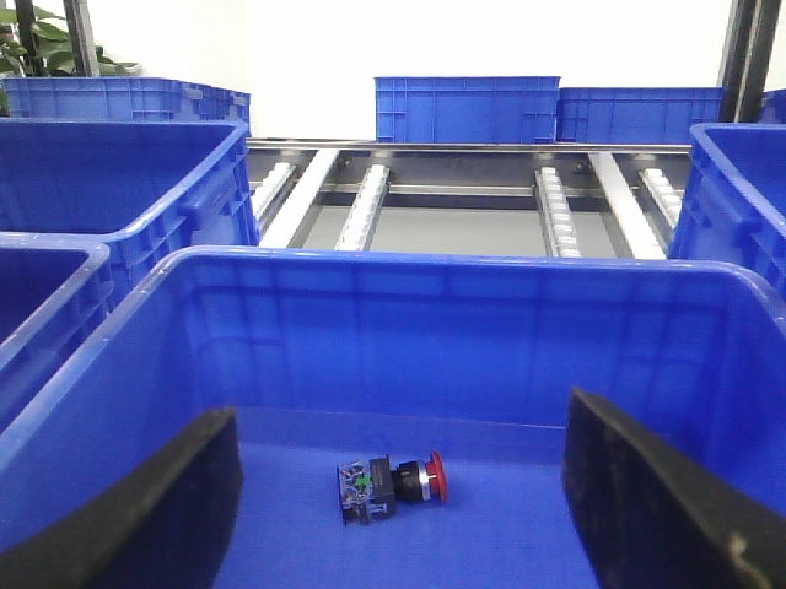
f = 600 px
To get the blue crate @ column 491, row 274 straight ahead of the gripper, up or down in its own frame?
Down.
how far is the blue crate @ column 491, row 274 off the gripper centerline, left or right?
7.2 cm right.
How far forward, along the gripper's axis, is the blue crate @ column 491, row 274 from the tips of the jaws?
30.7 cm.
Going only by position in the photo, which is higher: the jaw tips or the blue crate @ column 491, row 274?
The blue crate @ column 491, row 274.
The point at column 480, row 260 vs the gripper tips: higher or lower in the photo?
Higher.
